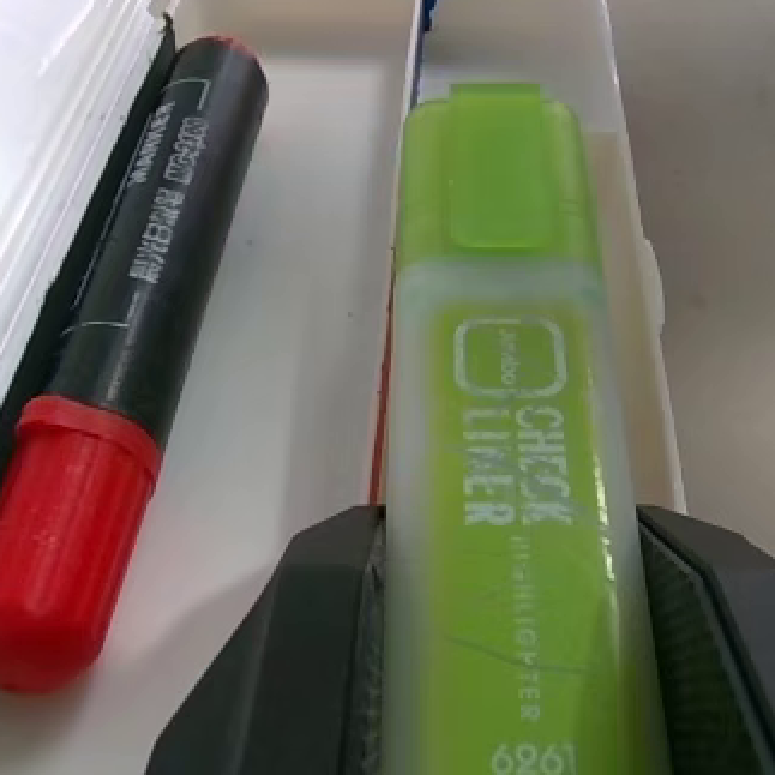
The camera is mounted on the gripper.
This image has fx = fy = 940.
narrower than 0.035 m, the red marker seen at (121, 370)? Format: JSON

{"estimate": true}

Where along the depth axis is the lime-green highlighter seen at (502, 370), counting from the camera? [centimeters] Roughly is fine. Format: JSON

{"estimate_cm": 10}

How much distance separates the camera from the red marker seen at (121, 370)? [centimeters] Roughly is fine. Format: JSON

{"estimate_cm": 12}

